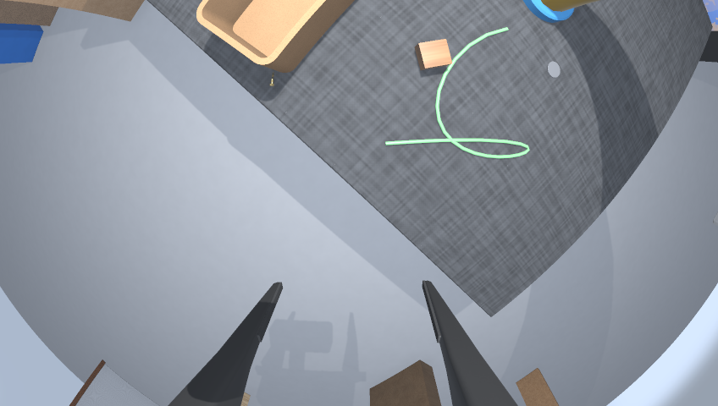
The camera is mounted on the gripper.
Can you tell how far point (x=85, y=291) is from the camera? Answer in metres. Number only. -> 1.339
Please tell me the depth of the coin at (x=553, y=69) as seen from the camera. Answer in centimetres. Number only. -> 30.7
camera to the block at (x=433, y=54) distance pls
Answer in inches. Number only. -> 11.3
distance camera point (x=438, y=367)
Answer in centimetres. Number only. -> 147.4
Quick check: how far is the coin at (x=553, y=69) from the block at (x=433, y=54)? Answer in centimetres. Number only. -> 18.7
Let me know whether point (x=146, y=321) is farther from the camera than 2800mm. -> No.
